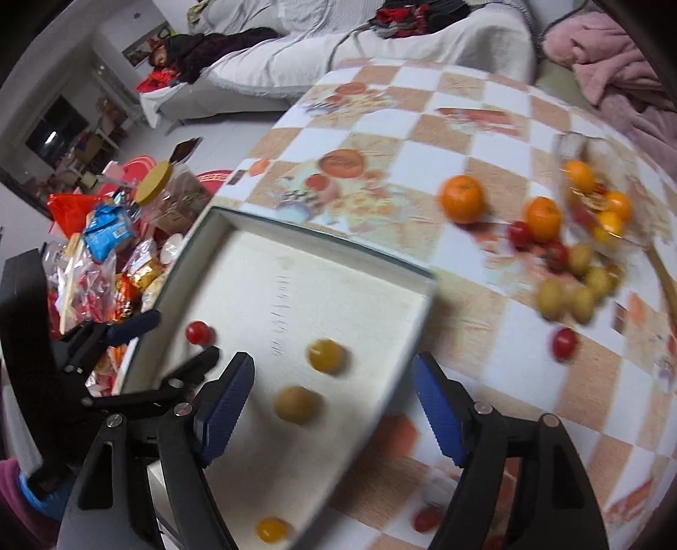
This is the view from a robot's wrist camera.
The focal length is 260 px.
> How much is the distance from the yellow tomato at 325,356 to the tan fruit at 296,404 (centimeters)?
roughly 3.5 cm
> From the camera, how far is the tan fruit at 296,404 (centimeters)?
roughly 14.8 cm
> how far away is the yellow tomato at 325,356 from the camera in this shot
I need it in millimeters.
roughly 158 mm
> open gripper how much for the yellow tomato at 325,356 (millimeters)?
roughly 22 mm
